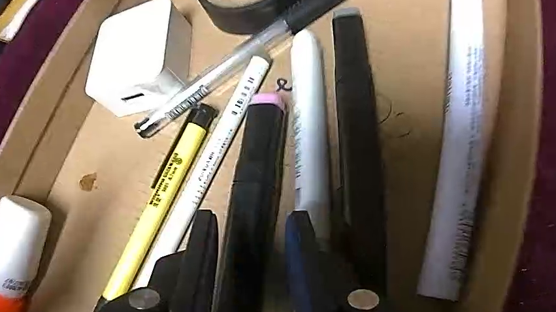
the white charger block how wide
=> 56 mm
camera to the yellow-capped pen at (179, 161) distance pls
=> 165 mm
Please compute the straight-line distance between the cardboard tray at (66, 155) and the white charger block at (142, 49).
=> 76 mm
